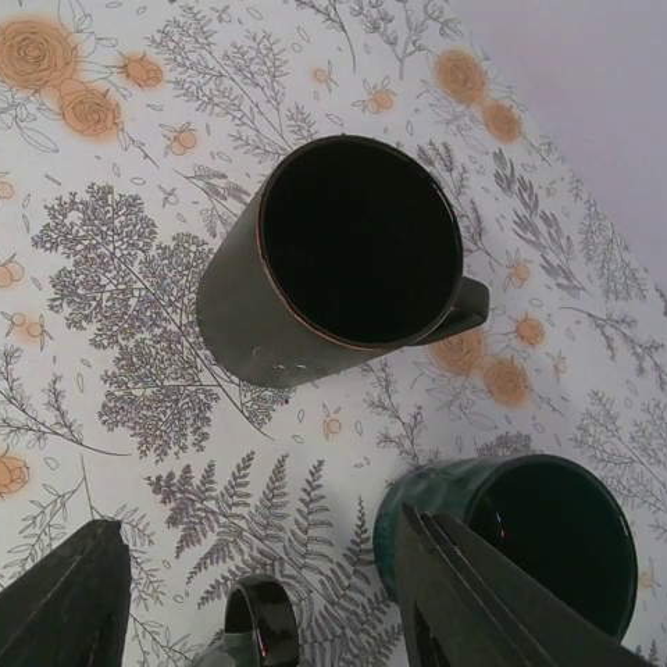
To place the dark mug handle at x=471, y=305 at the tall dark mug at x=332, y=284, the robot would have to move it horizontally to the left in the image.
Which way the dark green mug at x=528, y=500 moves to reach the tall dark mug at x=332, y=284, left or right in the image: left.
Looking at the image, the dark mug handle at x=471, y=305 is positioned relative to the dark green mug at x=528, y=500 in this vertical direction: up.
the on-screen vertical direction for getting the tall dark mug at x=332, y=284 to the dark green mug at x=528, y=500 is down
